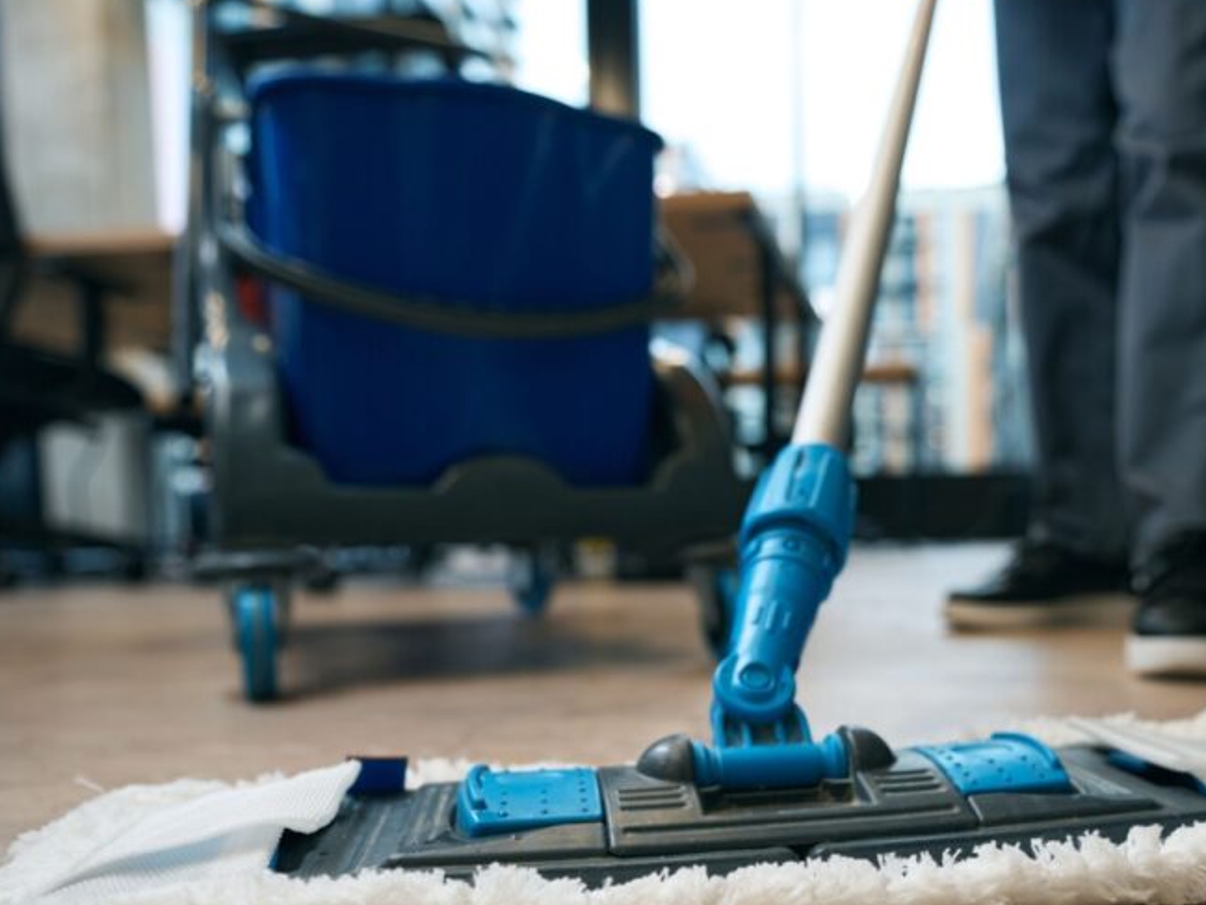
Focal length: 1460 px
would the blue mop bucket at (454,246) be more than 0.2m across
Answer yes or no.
yes
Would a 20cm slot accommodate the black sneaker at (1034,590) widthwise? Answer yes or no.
yes
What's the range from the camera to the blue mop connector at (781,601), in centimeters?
68.0cm
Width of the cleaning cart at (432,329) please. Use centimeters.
49.5cm
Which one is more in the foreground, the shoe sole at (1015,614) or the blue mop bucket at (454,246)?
the blue mop bucket
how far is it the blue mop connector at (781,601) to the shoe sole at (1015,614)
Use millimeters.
885mm
